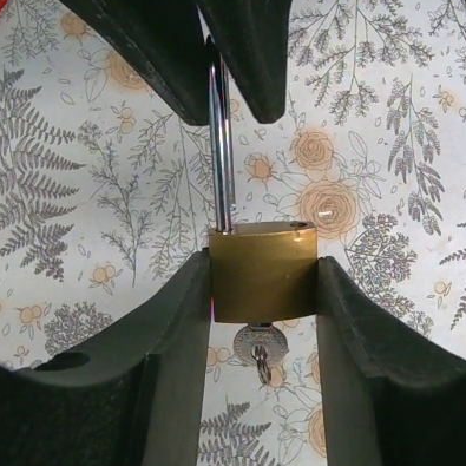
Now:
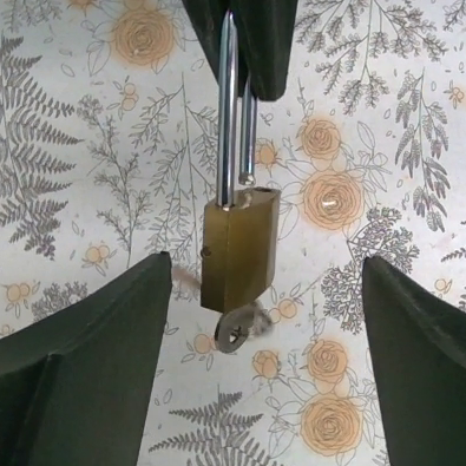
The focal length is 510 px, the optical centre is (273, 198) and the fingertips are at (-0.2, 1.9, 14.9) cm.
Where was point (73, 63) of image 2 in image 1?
[72, 91]
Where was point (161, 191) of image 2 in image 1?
[161, 210]
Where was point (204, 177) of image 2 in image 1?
[202, 194]
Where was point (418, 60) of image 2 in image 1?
[405, 67]
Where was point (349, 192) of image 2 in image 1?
[345, 201]
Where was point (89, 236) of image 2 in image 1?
[95, 257]
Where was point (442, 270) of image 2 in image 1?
[441, 273]
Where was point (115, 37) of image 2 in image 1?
[110, 63]
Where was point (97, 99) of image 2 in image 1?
[96, 125]
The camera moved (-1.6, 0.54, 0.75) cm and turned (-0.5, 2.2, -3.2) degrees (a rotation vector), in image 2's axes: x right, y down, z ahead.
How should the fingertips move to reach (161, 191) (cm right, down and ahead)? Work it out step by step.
Match in image 1: (161, 210)
Lens distortion: small
Without the rotation = (161, 210) rotated by (0.5, -2.2, 3.2) degrees = (140, 199)
Parallax in x = 140 - 161 = -21 px
Pixels from centre = 140 - 273 = -133 px
Depth = (focal length · move right - pixels from centre · move ahead) / parallax = (510 · (-1.6) - (-133) · 0.75) / (-21) = (-816 - (-99.75)) / (-21) = -716.25 / (-21) = 34.1 cm
Right of the camera = (x - centre x) · depth / focal length = (161 - 273) · 34.1 / 510 = -7.5 cm
Down from the camera = (y - centre y) · depth / focal length = (191 - 198) · 34.1 / 510 = -0.5 cm
From the fingertips = (right, down, depth) - fingertips = (-7.5, -0.5, 34.1) - (-0.2, 1.9, 14.9) = (-7.3, -2.4, 19.2) cm
If I closed now, would that point be between the fingertips? no
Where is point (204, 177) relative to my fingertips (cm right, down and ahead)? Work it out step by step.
Match in image 1: (202, 194)
Lens distortion: small
Without the rotation = (202, 194) rotated by (0.5, -2.2, 3.2) degrees = (182, 185)
Parallax in x = 182 - 204 = -22 px
Pixels from centre = 182 - 273 = -91 px
Depth = (focal length · move right - pixels from centre · move ahead) / parallax = (510 · (-1.6) - (-91) · 0.75) / (-22) = (-816 - (-68.25)) / (-22) = -747.75 / (-22) = 34.0 cm
Right of the camera = (x - centre x) · depth / focal length = (204 - 273) · 34.0 / 510 = -4.6 cm
Down from the camera = (y - centre y) · depth / focal length = (177 - 198) · 34.0 / 510 = -1.4 cm
From the fingertips = (right, down, depth) - fingertips = (-4.6, -1.4, 34.0) - (-0.2, 1.9, 14.9) = (-4.4, -3.3, 19.1) cm
If I closed now, would that point be between the fingertips? no
